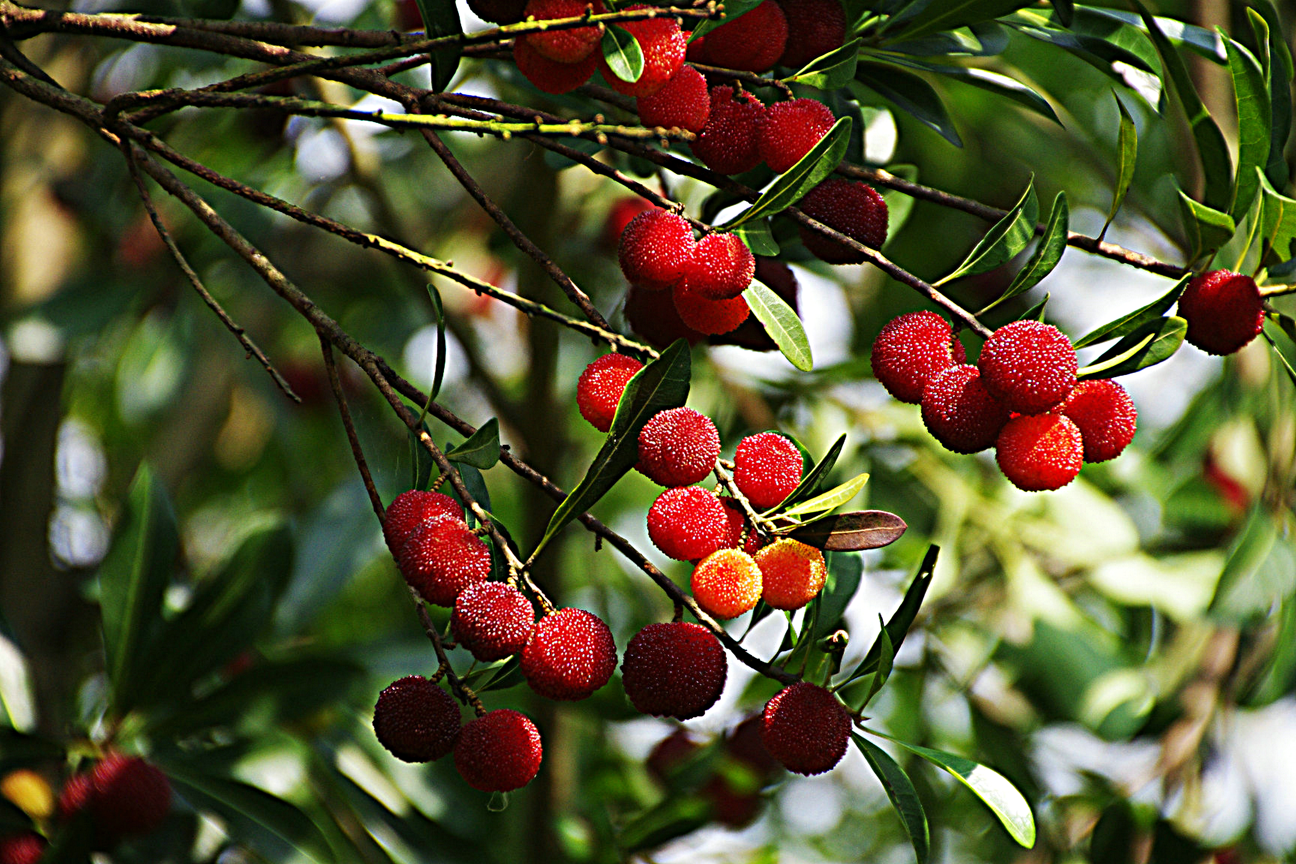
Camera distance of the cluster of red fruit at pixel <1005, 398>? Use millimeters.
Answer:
283
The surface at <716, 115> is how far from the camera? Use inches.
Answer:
12.5
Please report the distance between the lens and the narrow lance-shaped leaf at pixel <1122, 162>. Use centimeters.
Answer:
32.9
